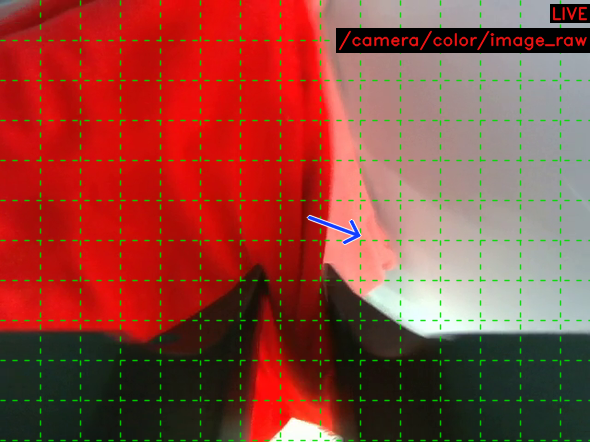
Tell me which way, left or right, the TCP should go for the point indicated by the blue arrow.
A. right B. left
A.
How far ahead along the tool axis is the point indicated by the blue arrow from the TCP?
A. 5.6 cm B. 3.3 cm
A.
